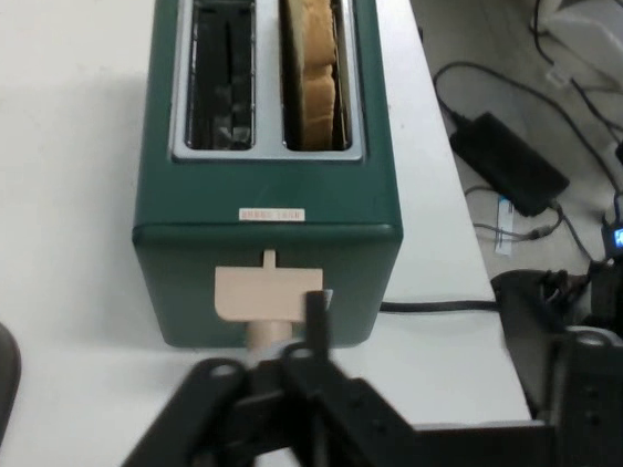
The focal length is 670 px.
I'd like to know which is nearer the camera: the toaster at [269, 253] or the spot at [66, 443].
the toaster at [269, 253]

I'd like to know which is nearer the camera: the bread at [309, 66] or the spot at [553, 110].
the bread at [309, 66]

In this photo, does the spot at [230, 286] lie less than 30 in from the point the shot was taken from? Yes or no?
yes

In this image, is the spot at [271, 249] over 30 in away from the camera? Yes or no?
no

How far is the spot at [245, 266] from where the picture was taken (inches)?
around 12.1 in

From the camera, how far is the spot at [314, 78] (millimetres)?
around 296 mm

